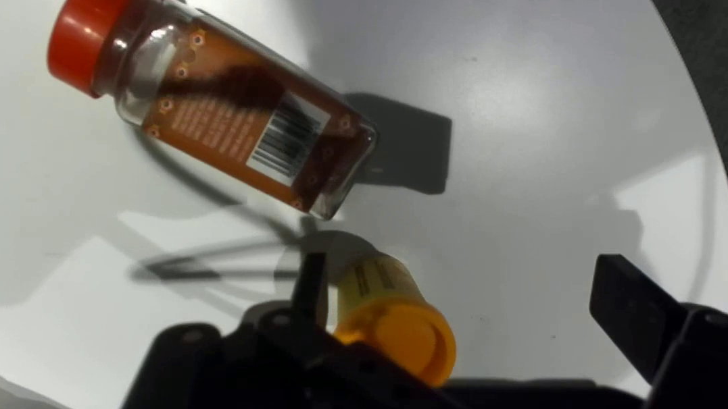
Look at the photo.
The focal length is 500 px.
* **the spot at pixel (411, 157) range from camera:** 0.225 m
* **the red cap at (96, 29) depth value:** 0.155 m
* **depth of the spot at pixel (117, 341):** 0.245 m
* **the tub at (407, 339) / the red cap at (96, 29) distance:** 0.154 m
* **distance camera to the tub at (407, 339):** 0.197 m
